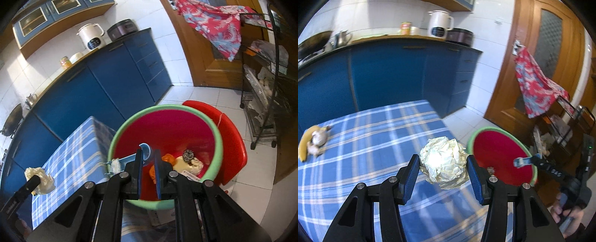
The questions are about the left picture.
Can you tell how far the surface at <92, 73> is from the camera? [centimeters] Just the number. 66.3
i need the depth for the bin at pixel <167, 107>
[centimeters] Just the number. 29.3
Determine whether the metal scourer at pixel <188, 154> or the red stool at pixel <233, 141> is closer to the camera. red stool
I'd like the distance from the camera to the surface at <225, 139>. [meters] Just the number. 0.237
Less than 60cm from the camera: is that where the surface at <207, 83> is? Nope.
